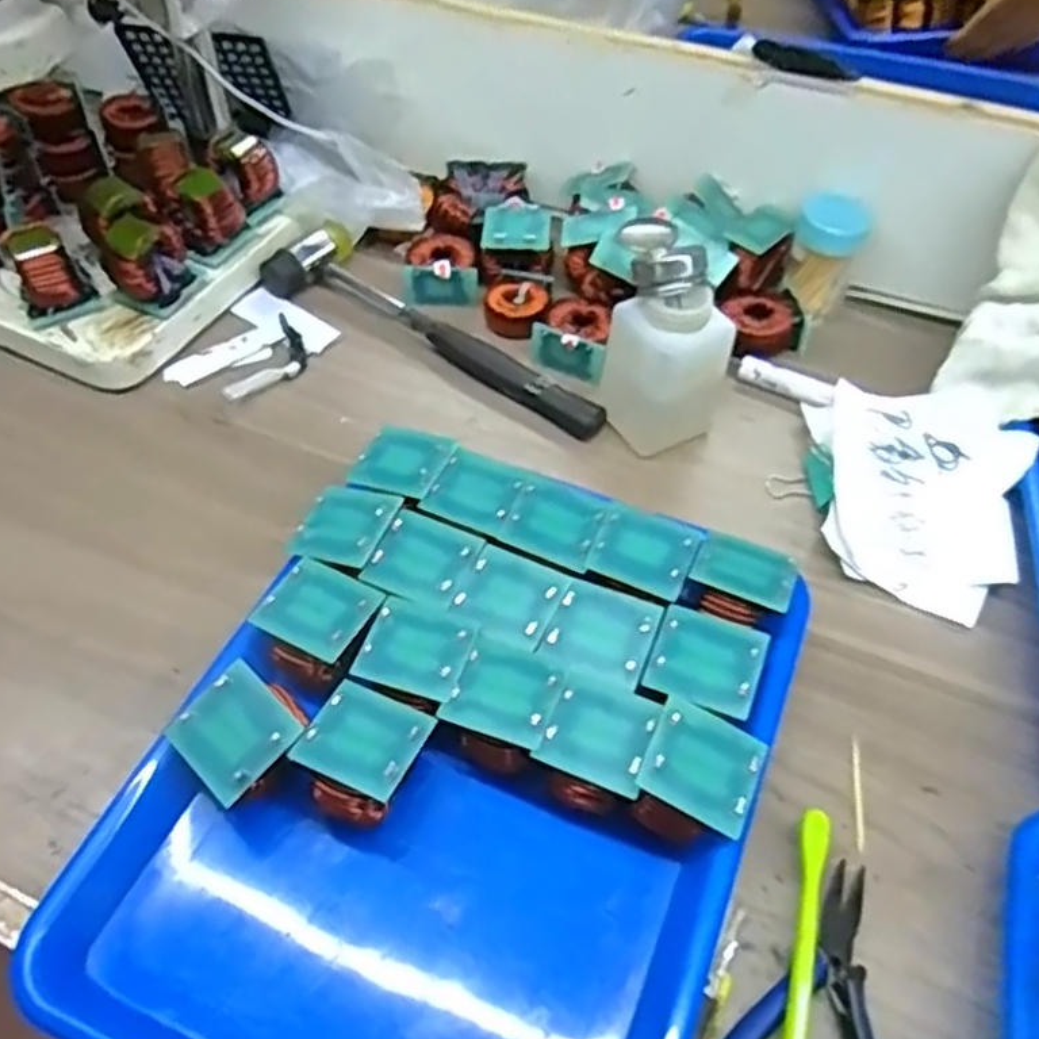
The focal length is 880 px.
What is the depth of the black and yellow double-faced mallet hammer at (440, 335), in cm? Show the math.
Opposite edges: (274, 253), (605, 412)
Real size across the view ≈ 24.2 cm
Size in pixels = √((605 - 274)² + (412 - 253)²) = 367 px
Depth = focal length × real size / size in pixels = 880 × 24.2 / 367 = 58.0 cm
